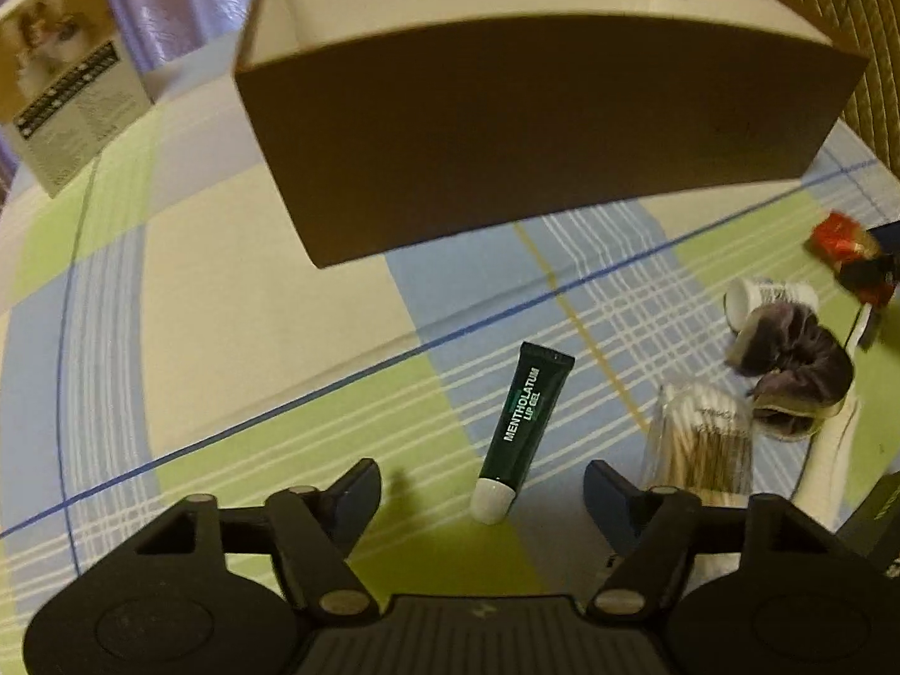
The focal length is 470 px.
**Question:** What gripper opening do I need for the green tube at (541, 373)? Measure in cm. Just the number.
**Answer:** 1.9

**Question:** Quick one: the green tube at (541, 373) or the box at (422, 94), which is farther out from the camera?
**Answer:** green tube

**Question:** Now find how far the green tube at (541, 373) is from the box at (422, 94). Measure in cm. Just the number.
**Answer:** 12.5

